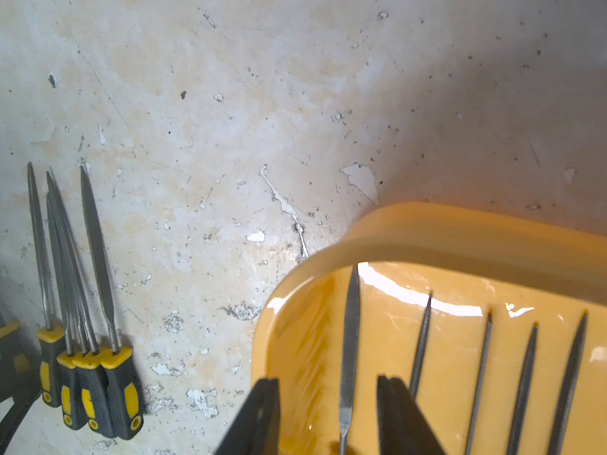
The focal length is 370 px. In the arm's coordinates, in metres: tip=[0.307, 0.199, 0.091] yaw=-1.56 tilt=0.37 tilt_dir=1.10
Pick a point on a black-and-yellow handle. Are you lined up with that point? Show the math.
Black-and-yellow handle: pixel (122, 376)
Spot straight below the gripper: (378, 255)
Offset right in the picture: about -0.161 m
Offset up in the picture: about -0.104 m
Picture right, in the arm's axes = (cos(yaw), sin(yaw)) = (cos(-1.56), sin(-1.56)) = (0.011, -1.000)
Picture up, in the arm's axes = (-sin(yaw), cos(yaw)) = (1.000, 0.011)
Move = offset right * picture right + offset up * picture up = -0.161 * (0.011, -1.000) + (-0.104) * (1.000, 0.011) = (-0.106, 0.160) m
Goal = tip + move = (0.307, 0.199) + (-0.106, 0.160) = (0.201, 0.359) m
Distance to move = sqrt((-0.106)^2 + 0.160^2) = 0.192 m
Lined up (within 0.02 m)? 0.192 >= 0.02, so no
